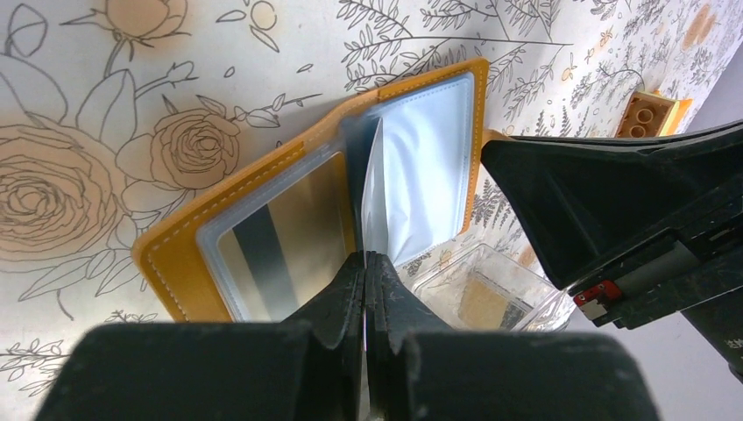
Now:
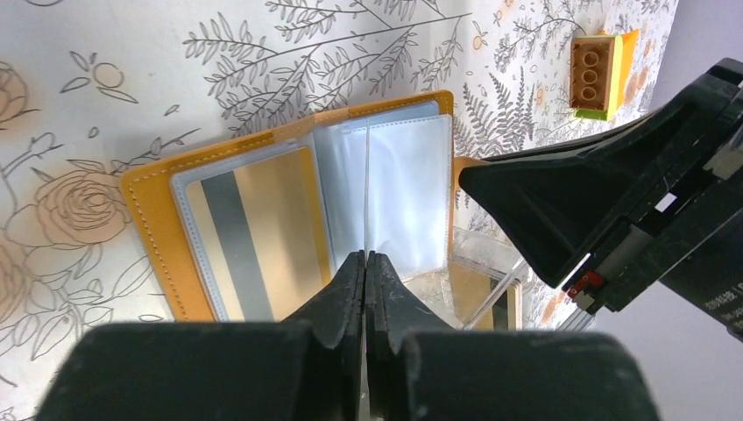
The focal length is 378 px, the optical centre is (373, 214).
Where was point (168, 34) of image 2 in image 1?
out of view
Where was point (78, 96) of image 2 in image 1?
[230, 29]
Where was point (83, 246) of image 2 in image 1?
[180, 190]
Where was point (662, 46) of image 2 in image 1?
[691, 118]
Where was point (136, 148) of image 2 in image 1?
[260, 99]
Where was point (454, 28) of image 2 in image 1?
[554, 55]
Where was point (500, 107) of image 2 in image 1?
hidden
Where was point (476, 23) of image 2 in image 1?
[572, 55]
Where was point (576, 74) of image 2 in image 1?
[625, 126]
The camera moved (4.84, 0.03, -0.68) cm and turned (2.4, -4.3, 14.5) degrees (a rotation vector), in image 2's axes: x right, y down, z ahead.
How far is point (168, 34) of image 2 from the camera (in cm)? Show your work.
In image 1: out of view, so can't triangulate
Depth ≈ 12.7 cm
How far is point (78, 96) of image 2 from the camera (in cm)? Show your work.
In image 1: (230, 29)
Lens distortion: small
Without the rotation = (230, 29) rotated by (-2.4, 4.3, -14.5) degrees = (226, 89)
Disparity in x = 226 - 78 = 148 px
Pixels from centre = 226 - 373 = -147 px
Depth = (focal length * move right - pixels from centre * move ahead) / disparity = (378 * 4.84 - (-147) * (-0.68)) / 148 = (1829.52 - 99.96) / 148 = 1729.56 / 148 = 11.7 cm
